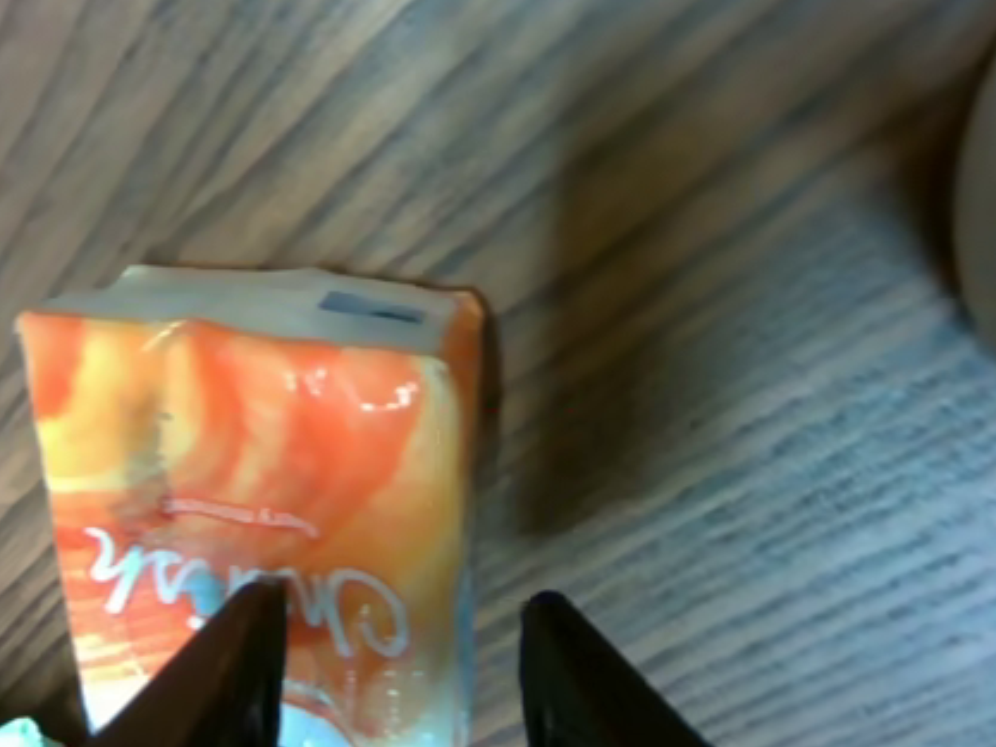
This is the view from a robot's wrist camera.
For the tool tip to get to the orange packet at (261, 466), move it 1.6 centimeters to the left, 2.2 centimeters up and 0.2 centimeters forward.
